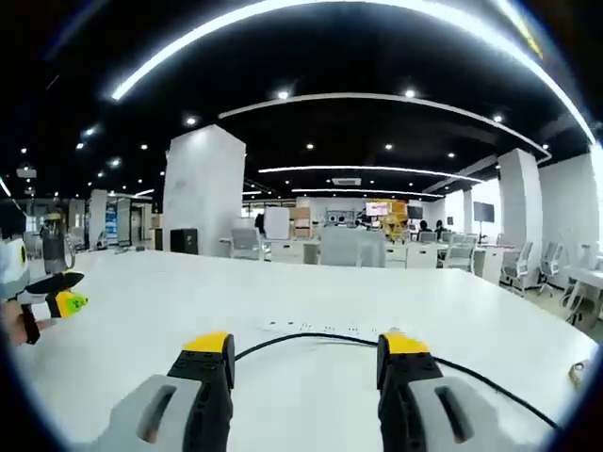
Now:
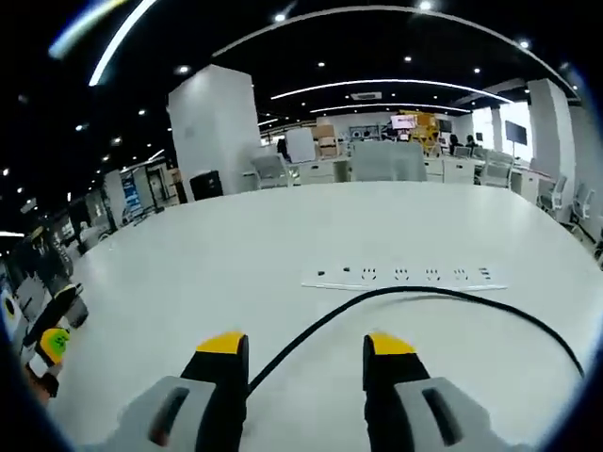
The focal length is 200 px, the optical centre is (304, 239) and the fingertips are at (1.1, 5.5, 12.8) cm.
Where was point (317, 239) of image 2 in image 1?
[275, 302]
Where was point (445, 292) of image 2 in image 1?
[373, 344]
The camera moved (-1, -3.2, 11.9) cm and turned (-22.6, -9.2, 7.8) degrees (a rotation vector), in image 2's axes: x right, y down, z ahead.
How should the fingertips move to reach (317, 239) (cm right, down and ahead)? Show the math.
Match in image 1: (275, 302)
Lens distortion: too large to triangulate
Depth ≈ 35.3 cm
Right of the camera = (x - centre x) · depth / focal length = (317 - 304) · 35.3 / 200 = 2.3 cm
Down from the camera = (y - centre y) · depth / focal length = (239 - 239) · 35.3 / 200 = 0.0 cm
From the fingertips = (right, down, depth) - fingertips = (2.3, 0.0, 35.3) - (1.1, 5.5, 12.8) = (1.2, -5.5, 22.5) cm
If I closed now, would that point be between the fingertips? no
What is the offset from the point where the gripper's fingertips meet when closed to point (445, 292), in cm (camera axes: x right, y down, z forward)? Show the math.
Match in image 1: (373, 344)
Lens distortion: too large to triangulate
Depth ≈ 17.1 cm
Right of the camera ≈ 15.2 cm
Down from the camera ≈ 5.7 cm
From the fingertips = (right, down, depth) - fingertips = (15.2, 5.7, 17.1) - (1.1, 5.5, 12.8) = (14.1, 0.2, 4.3) cm
If I closed now, would that point be between the fingertips? no
